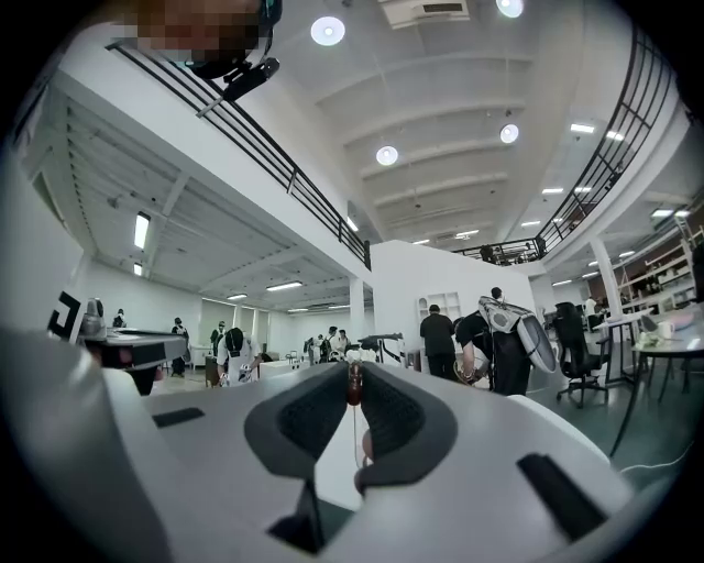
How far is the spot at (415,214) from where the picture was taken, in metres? roughly 7.355 metres
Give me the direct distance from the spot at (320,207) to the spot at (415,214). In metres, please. roughly 5.706 metres
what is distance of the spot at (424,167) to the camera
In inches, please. roughly 199.8 inches
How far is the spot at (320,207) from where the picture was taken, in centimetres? roughly 323.2 centimetres
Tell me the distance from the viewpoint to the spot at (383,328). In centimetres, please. roughly 417.9 centimetres
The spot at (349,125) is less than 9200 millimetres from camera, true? yes
